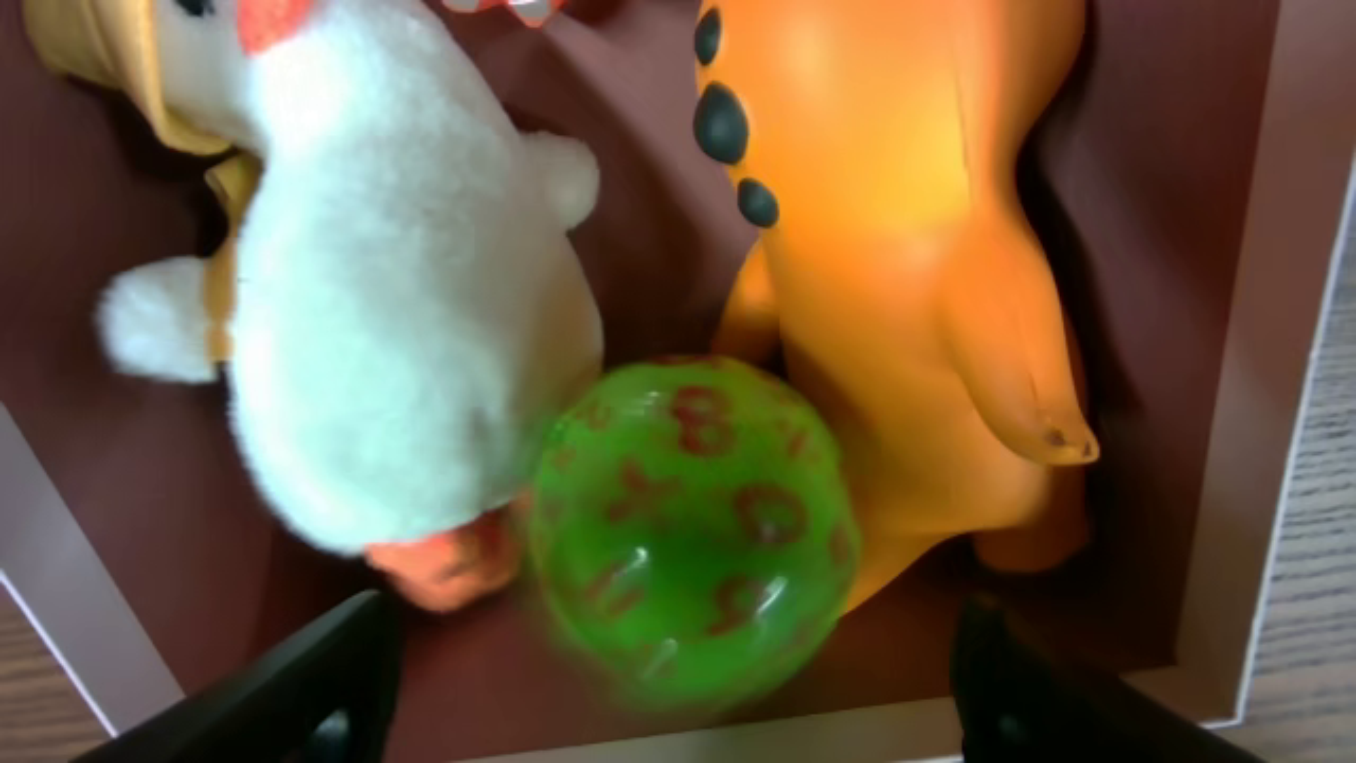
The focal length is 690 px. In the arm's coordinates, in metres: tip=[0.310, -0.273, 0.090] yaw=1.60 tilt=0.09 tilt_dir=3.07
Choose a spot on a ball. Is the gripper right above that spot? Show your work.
Ball: at (693, 541)
Spot straight below the gripper: (672, 545)
Offset right in the picture: about 0.004 m
Offset up in the picture: about 0.001 m
Picture right, in the arm's axes = (cos(yaw), sin(yaw)) = (cos(1.60), sin(1.60)) = (-0.029, 1.000)
Picture up, in the arm's axes = (-sin(yaw), cos(yaw)) = (-1.000, -0.029)
Move = offset right * picture right + offset up * picture up = 0.004 * (-0.029, 1.000) + 0.001 * (-1.000, -0.029) = (-0.001, 0.004) m
New position = tip + move = (0.310, -0.273) + (-0.001, 0.004) = (0.309, -0.269) m
Length of the move = sqrt((-0.001)^2 + 0.004^2) = 0.004 m
Lined up (within 0.02 m)? 0.004 < 0.02, so yes
